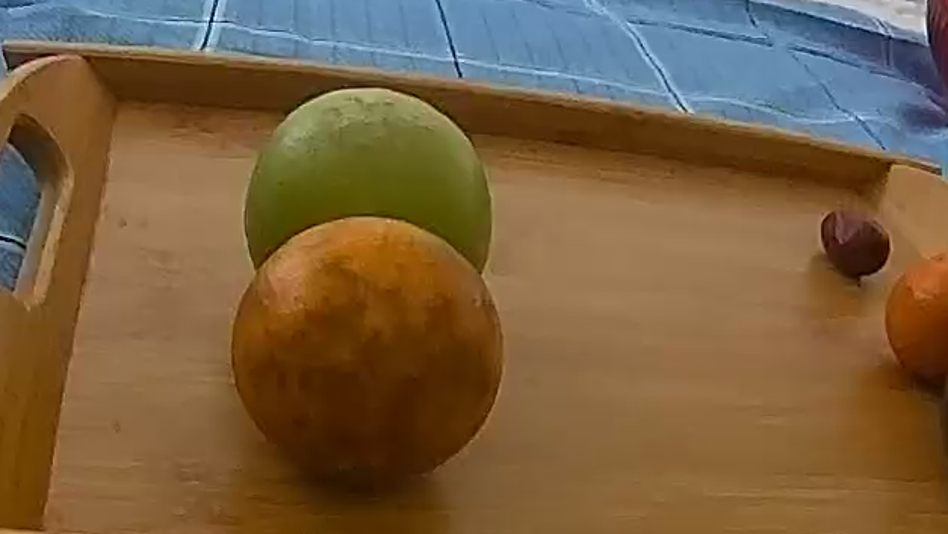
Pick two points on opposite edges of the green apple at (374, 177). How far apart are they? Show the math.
True span ≈ 5.6 cm
Edges: (252, 175), (488, 180)
Apparent span = √((488 - 252)² + (180 - 175)²) = 236 px
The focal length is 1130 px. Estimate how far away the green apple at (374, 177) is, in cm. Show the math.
Depth = focal length · true span / apparent span = 1130 · 5.6 / 236 = 26.8 cm
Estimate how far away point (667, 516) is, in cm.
24.4
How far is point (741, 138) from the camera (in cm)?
41.7
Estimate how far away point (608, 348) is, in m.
0.294
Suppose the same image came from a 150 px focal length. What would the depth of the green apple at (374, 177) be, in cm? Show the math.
Depth = focal length · true span / apparent span = 150 · 5.6 / 236 = 3.6 cm
